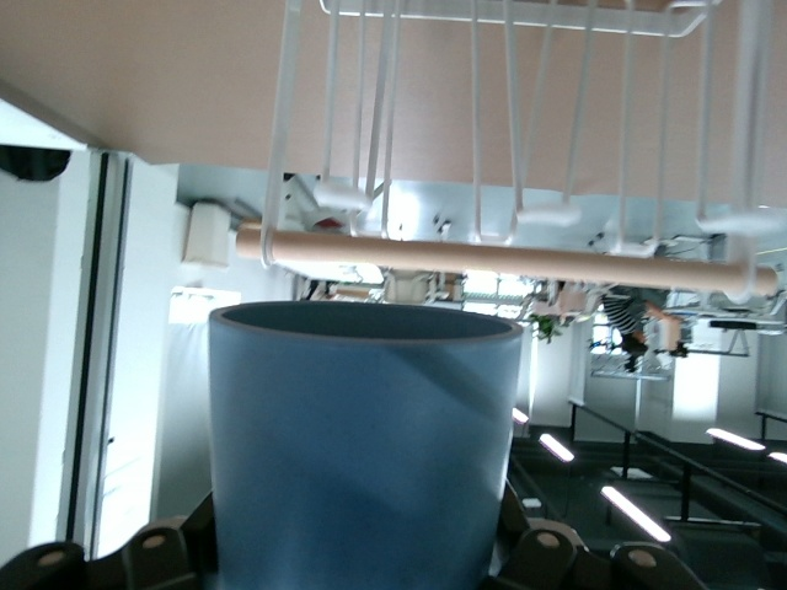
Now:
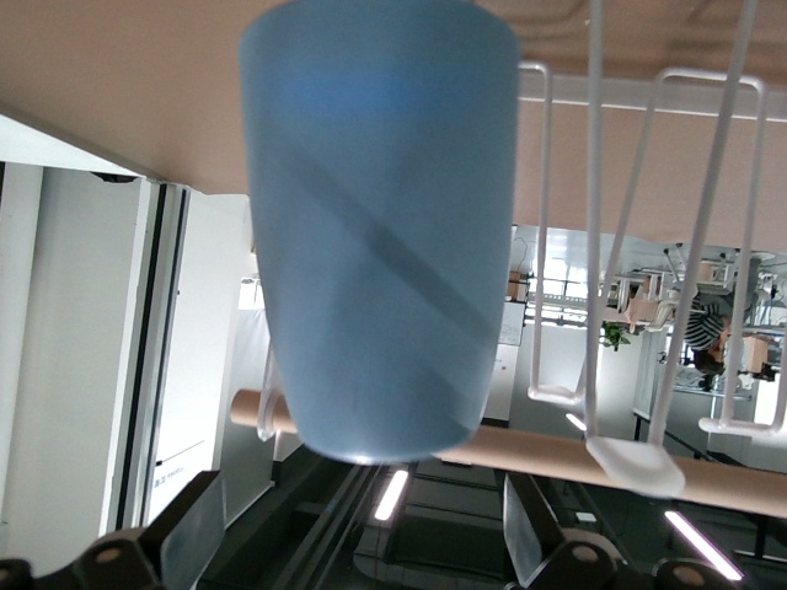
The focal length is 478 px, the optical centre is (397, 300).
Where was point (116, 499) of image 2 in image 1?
[67, 477]
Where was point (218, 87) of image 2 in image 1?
[182, 16]
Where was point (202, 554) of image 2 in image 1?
on the gripper
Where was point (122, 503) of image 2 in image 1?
[74, 481]
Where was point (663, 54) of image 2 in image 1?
out of view
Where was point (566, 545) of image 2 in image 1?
on the gripper
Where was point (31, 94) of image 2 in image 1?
out of view
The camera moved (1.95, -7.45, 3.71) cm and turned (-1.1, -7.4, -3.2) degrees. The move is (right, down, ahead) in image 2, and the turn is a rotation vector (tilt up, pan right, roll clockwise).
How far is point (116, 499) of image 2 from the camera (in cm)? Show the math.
Match in image 1: (67, 477)
Lens distortion: small
With the camera's turn undone = (67, 477) rotated by (1.1, 7.4, 3.2) degrees = (145, 438)
Disparity in y = 438 - 499 = -61 px
Pixels from centre = 438 - 300 = 138 px
Depth = (focal length * move down - pixels from centre * move ahead) / disparity = (478 * (-7.45) - 138 * 3.71) / (-61) = (-3561.1 - 511.98) / (-61) = -4073.08 / (-61) = 66.8 cm
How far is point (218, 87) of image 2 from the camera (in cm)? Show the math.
Match in image 1: (182, 16)
Lens distortion: small
With the camera's turn undone = (182, 16) rotated by (1.1, 7.4, 3.2) degrees = (266, 7)
Disparity in y = 7 - 87 = -80 px
Pixels from centre = 7 - 300 = -293 px
Depth = (focal length * move down - pixels from centre * move ahead) / disparity = (478 * (-7.45) - (-293) * 3.71) / (-80) = (-3561.1 - (-1087.03)) / (-80) = -2474.07 / (-80) = 30.9 cm
